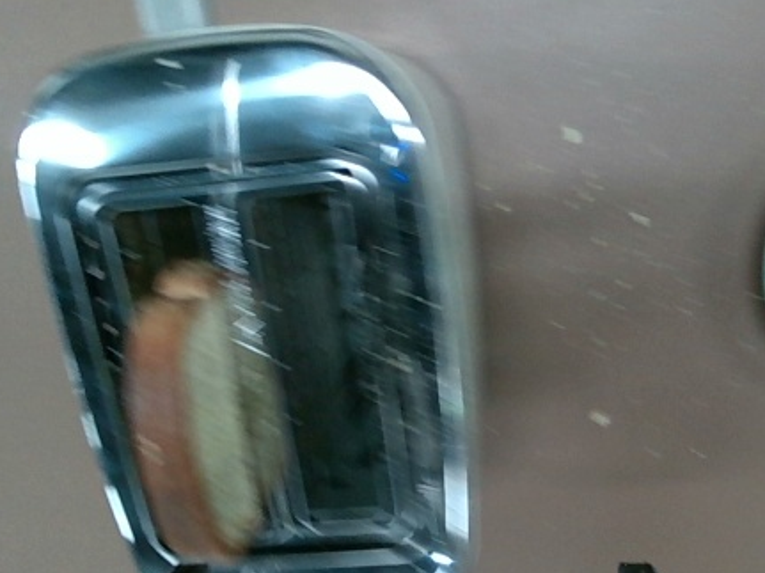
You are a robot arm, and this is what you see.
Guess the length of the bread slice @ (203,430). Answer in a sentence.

That's around 4.3in.

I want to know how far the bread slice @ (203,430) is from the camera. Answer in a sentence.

I'd estimate 9.1in.

